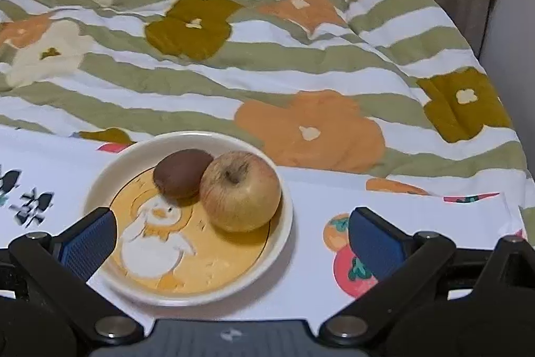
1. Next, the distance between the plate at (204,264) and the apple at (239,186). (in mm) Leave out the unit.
80
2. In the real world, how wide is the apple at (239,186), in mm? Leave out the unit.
69
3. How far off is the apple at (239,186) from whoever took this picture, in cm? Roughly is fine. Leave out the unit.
33
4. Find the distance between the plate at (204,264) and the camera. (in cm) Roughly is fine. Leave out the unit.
33
